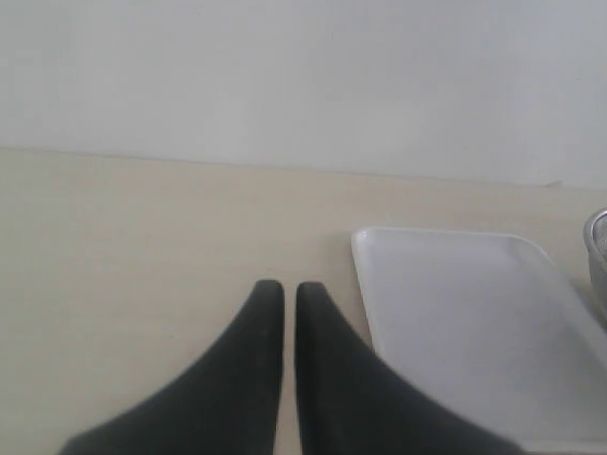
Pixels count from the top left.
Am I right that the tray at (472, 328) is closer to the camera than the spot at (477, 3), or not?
yep
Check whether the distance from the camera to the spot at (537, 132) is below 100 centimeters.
yep
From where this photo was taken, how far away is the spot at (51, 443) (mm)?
Its depth is about 319 millimeters.
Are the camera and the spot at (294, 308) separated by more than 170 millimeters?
nope
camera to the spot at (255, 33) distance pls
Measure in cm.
I'd say 58.9 centimeters.
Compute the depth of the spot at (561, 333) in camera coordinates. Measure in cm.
45.7 centimeters or so.
